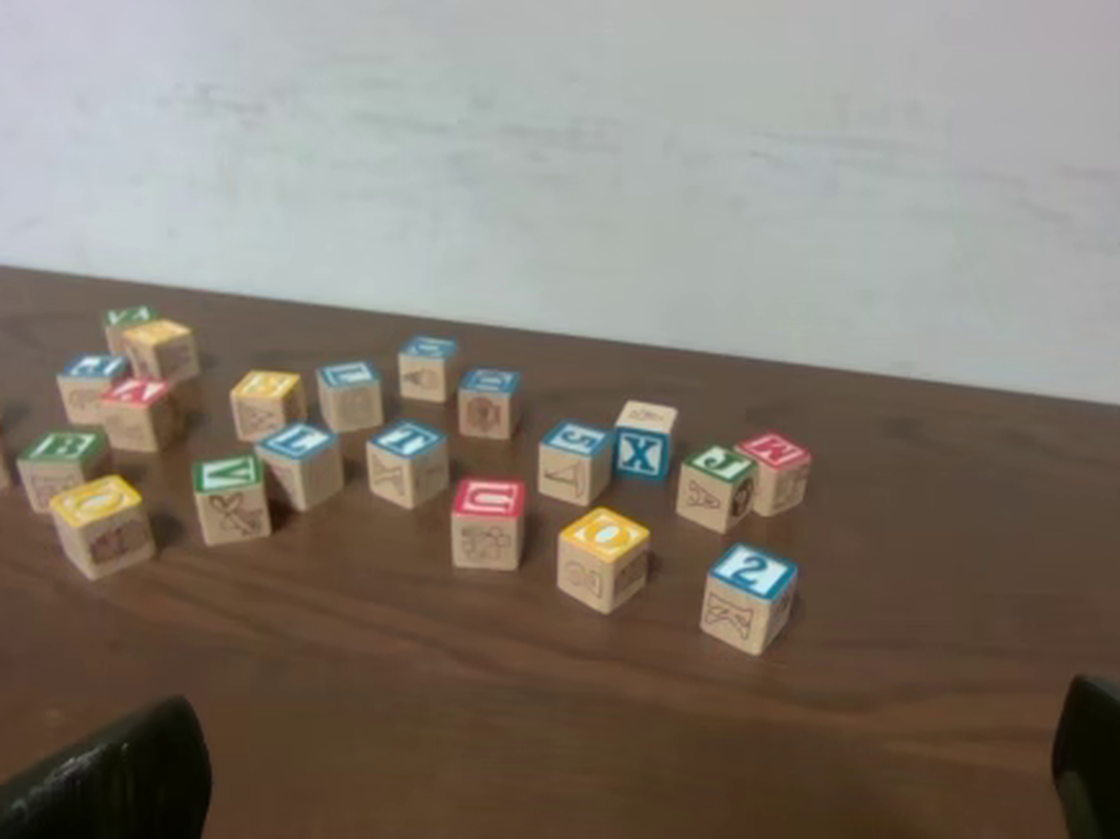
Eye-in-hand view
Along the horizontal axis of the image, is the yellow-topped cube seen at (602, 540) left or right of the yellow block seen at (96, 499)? right
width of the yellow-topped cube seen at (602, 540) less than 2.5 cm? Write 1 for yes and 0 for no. 0
